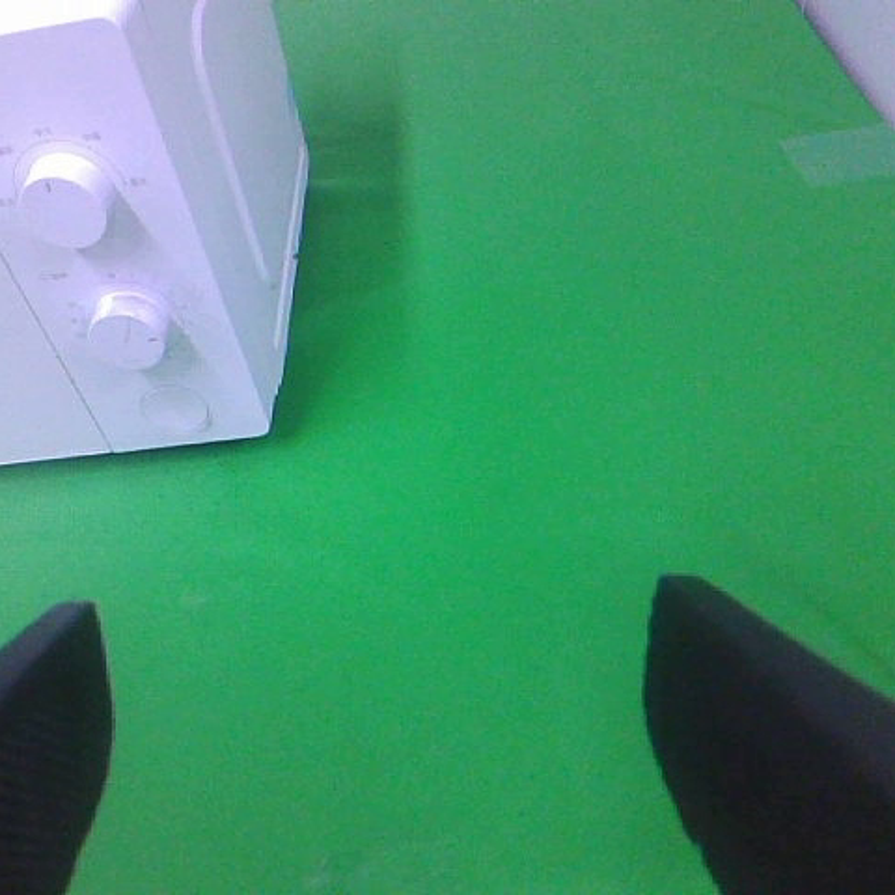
Is it true that the part of the microwave at 28,206 is anywhere but the right half of the image?
1) no
2) yes
2

Swiping the round button at 66,196 toward the gripper: right or left, from the camera's view?
1) left
2) right
2

